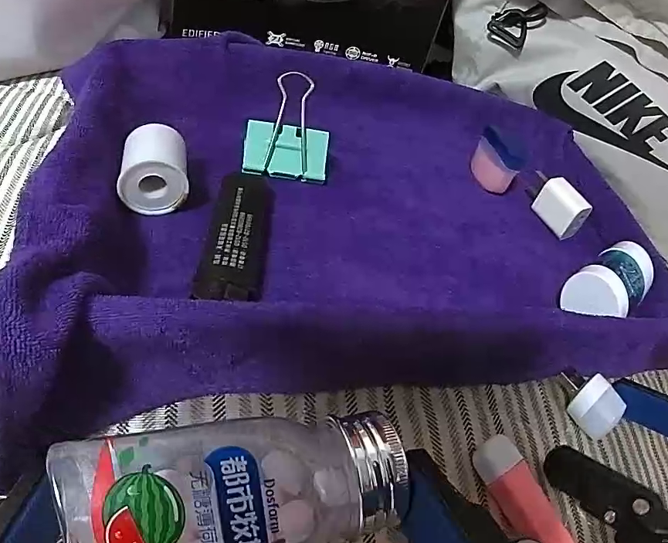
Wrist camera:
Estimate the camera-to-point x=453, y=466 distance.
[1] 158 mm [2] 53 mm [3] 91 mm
1
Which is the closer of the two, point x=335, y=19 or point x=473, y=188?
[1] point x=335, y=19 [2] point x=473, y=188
2
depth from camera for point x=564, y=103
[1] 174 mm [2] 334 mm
2
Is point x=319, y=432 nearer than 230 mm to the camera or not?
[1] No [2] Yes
2
